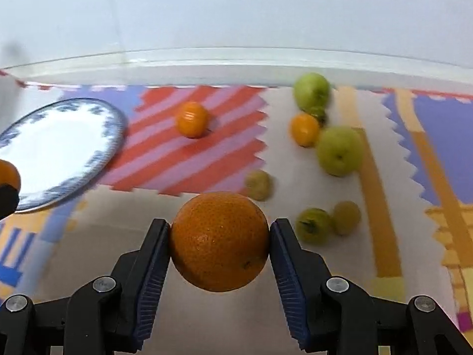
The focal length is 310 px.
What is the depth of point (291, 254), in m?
0.09
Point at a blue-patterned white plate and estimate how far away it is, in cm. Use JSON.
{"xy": [60, 147], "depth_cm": 36.0}
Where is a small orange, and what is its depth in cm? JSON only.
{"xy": [191, 115], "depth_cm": 33.8}
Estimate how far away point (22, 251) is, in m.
0.24
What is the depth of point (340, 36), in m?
0.36
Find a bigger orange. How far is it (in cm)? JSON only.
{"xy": [219, 241], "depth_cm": 10.1}
